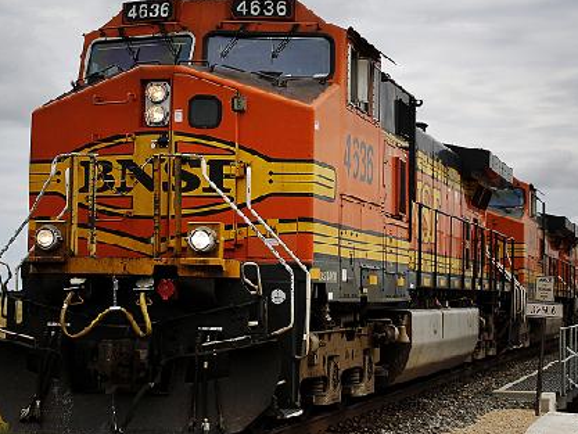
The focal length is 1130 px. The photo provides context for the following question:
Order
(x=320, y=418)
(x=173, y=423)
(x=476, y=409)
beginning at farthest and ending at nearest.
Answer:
(x=476, y=409)
(x=320, y=418)
(x=173, y=423)

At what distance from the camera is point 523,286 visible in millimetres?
24350

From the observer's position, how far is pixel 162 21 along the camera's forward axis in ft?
39.5

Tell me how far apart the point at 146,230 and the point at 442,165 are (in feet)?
29.4

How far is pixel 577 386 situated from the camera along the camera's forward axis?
17.9 metres

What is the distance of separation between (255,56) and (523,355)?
19774 millimetres

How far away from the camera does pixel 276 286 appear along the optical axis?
1055 centimetres

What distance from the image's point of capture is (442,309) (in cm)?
1667

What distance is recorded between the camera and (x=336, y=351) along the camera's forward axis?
12255 millimetres

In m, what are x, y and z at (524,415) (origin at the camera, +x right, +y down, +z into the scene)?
(3.26, 2.74, 15.64)

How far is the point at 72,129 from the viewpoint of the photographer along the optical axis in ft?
37.2

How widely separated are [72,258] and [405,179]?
238 inches

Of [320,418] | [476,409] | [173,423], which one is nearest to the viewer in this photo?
[173,423]

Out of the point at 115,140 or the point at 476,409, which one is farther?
the point at 476,409

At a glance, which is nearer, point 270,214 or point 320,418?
point 270,214

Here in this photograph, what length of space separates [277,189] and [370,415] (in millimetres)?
4869

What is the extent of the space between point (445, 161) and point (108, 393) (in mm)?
10275

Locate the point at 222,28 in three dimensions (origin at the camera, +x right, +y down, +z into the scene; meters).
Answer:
(-0.71, -2.02, 11.98)

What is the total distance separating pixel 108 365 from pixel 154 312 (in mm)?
631

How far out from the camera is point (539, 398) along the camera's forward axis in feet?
51.2

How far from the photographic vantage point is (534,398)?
17.3 metres

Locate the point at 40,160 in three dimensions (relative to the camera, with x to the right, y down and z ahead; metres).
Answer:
(-2.53, -0.58, 11.52)

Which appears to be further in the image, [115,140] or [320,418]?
[320,418]
